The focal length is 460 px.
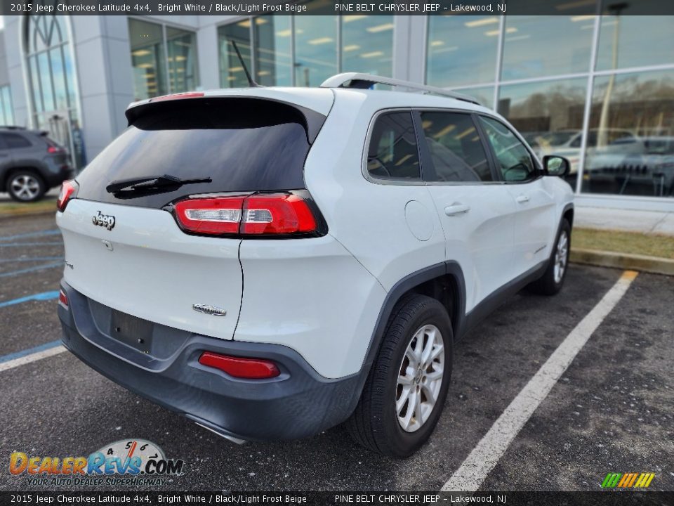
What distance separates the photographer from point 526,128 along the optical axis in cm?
1052

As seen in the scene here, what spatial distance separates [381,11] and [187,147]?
10950mm

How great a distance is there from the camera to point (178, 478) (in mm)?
2150

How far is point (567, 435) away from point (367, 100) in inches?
78.8

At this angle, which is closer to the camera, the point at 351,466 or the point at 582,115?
the point at 351,466

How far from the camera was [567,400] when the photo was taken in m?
2.75

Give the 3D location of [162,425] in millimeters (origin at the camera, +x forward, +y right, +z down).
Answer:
(2518, -948, 937)

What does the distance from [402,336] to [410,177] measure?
0.81m

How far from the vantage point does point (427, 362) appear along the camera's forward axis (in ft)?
7.59

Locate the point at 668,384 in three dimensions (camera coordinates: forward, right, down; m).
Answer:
(2.94, 2.10, 0.83)

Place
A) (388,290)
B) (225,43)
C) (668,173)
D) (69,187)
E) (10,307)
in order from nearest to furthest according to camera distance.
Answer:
(388,290) < (69,187) < (10,307) < (668,173) < (225,43)

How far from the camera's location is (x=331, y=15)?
40.9 ft

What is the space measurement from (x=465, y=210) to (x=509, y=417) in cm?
119

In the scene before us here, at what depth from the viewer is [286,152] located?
1.82m

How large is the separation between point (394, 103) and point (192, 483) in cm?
207

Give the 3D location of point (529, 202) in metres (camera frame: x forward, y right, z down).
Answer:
(3.55, 1.47, -0.38)

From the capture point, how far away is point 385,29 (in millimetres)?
11406

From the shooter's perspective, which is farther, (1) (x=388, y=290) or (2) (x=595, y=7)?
(2) (x=595, y=7)

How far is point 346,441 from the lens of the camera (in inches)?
94.7

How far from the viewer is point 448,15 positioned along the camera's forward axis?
10.8 metres

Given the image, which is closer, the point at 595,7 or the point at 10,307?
the point at 10,307

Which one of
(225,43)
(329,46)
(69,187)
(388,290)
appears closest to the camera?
(388,290)

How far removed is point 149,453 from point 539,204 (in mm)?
3295
